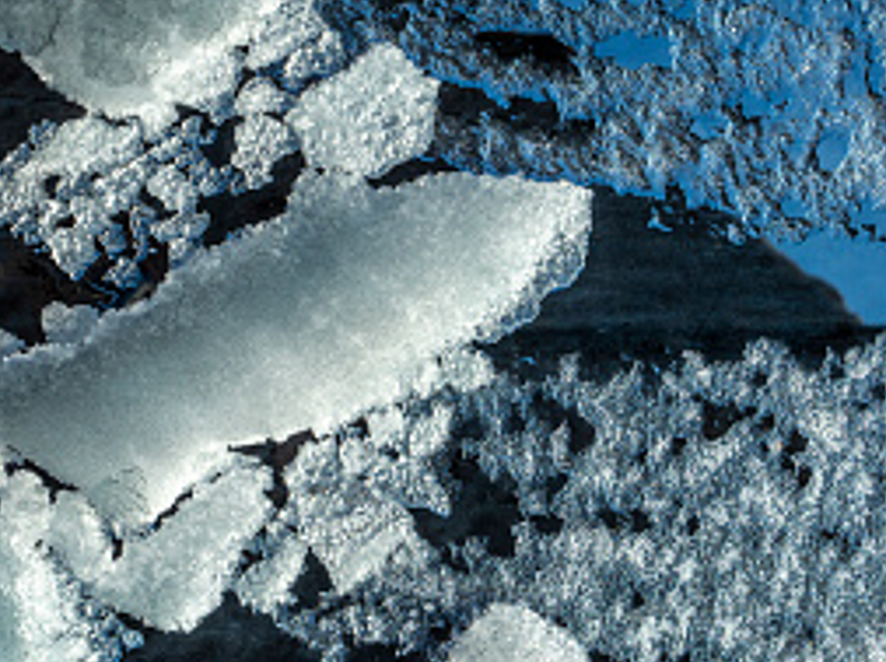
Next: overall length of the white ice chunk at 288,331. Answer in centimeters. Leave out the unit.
15.0
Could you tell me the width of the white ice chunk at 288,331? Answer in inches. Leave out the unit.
2.0
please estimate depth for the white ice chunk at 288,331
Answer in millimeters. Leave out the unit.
440
